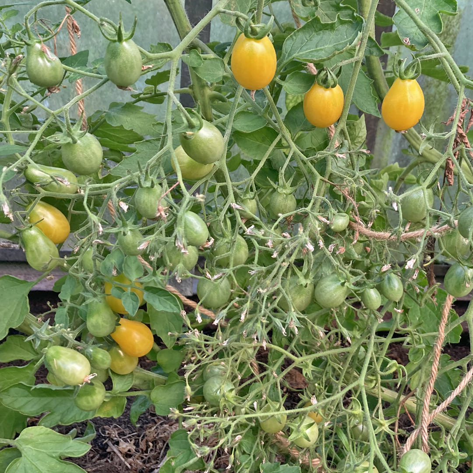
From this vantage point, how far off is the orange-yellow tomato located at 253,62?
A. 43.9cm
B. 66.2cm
A
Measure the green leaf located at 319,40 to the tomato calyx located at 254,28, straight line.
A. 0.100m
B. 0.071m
B
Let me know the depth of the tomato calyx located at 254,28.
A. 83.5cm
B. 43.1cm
B
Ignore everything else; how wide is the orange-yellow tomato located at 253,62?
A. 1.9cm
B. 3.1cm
B
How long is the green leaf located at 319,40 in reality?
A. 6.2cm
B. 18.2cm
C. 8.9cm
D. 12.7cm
A
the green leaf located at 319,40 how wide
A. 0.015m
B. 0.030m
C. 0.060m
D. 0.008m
B
